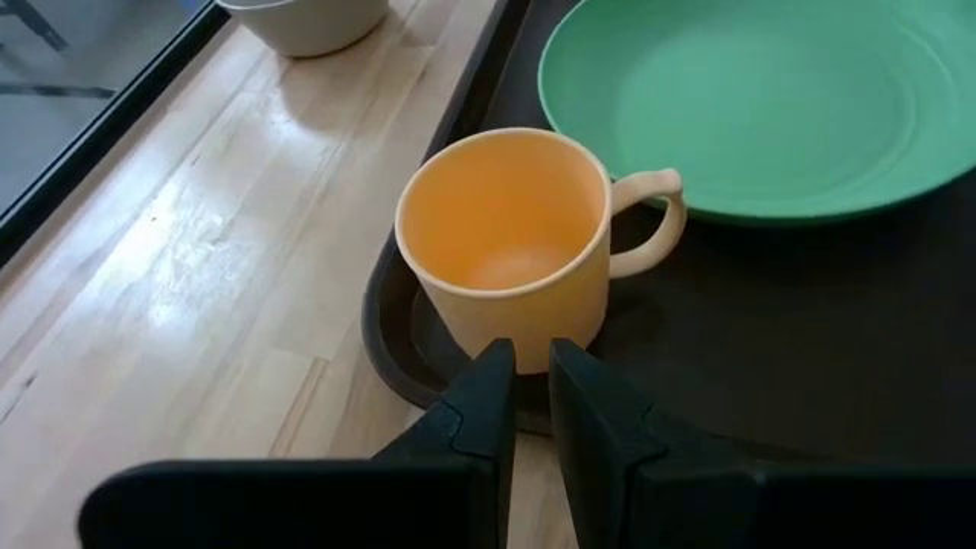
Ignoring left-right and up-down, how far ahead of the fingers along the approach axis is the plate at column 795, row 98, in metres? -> The plate at column 795, row 98: 0.242 metres.
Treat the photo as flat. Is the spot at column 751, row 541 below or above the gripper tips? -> The spot at column 751, row 541 appears below the gripper tips in the photo.
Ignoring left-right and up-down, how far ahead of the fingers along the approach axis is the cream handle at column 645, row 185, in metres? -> The cream handle at column 645, row 185: 0.112 metres.
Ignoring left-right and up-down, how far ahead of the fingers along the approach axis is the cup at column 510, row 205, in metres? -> The cup at column 510, row 205: 0.144 metres.
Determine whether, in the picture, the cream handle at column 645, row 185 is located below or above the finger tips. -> The cream handle at column 645, row 185 appears above the finger tips in the picture.
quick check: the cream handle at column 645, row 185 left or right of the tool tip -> Hmm, right.
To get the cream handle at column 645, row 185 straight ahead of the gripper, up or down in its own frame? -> It's up.
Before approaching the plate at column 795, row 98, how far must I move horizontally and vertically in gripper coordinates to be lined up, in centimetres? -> It's 18.5 centimetres to the right and 5.7 centimetres up.
